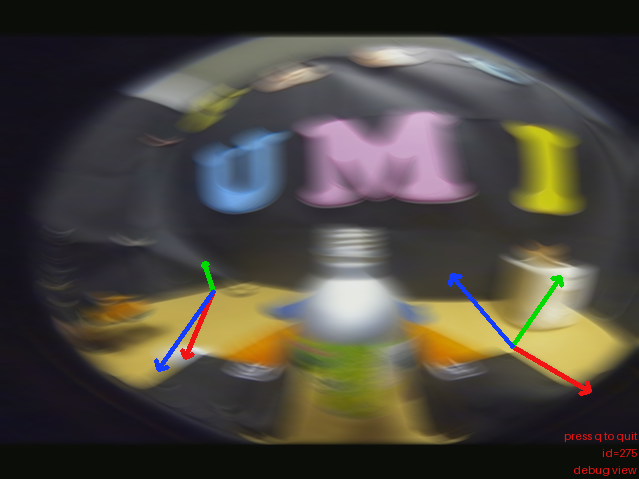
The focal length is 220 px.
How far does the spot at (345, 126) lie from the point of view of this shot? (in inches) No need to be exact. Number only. 18
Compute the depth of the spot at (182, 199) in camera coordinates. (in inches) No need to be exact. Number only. 27
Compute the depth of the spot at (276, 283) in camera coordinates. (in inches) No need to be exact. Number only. 27
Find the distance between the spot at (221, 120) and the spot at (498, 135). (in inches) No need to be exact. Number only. 33
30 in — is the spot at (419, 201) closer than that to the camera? Yes
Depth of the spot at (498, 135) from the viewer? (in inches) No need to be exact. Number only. 12
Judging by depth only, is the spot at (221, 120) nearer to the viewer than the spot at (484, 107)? No
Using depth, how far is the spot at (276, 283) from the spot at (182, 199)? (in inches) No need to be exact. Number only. 20
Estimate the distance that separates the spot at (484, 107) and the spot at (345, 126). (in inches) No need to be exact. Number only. 15
